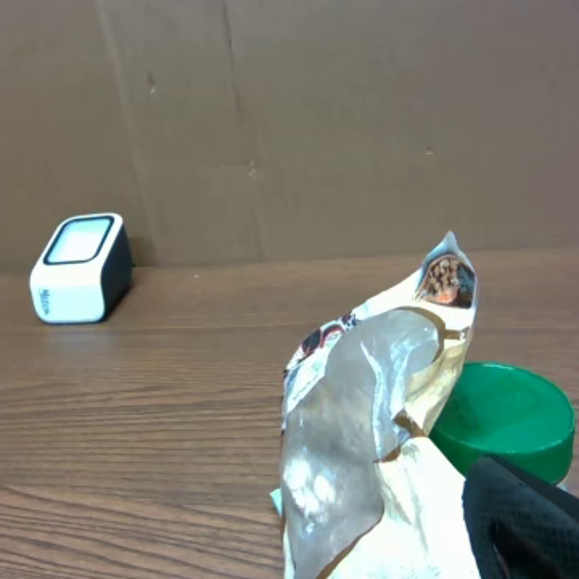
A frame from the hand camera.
Left of the end effector or right of it, where's the green lid?

right

What advance is still needed to bring the fingertips level with the green lid? Give it in cm. Round it.

12 cm

